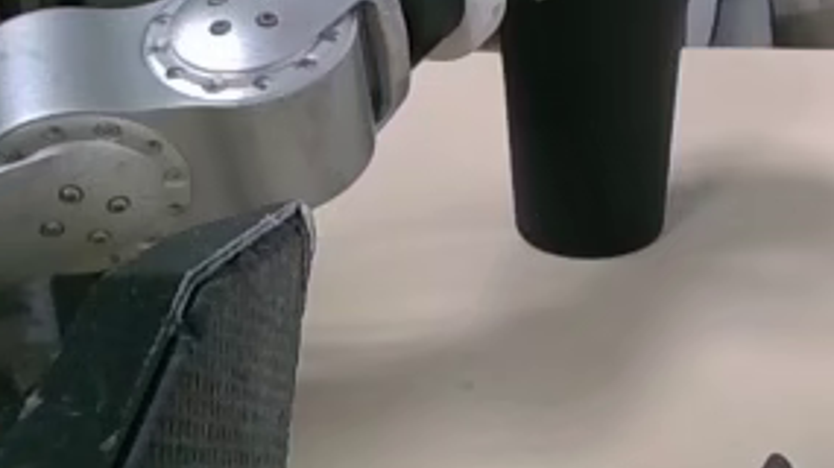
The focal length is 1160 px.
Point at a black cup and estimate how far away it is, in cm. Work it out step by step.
Position in the image: (586, 51)
Opposite edges: (504, 80), (673, 101)
Span in pixels = sqrt((673 - 504)^2 + (101 - 80)^2) = 170 px
True span ≈ 6.3 cm
Distance = focal length * true span / span in pixels = 1160 * 6.3 / 170 = 43.0 cm
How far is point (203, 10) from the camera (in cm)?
28.7
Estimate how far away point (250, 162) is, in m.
0.276
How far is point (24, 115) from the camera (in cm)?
26.3
